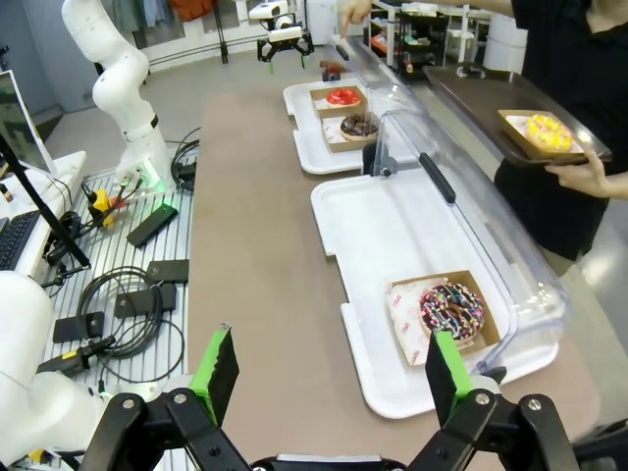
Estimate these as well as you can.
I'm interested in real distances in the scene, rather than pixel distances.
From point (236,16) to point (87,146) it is 2214mm.
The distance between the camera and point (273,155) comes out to 817mm.
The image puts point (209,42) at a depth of 3636mm.
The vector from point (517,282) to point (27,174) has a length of 1481mm.
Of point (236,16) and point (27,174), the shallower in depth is point (27,174).
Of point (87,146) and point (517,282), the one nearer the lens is point (517,282).
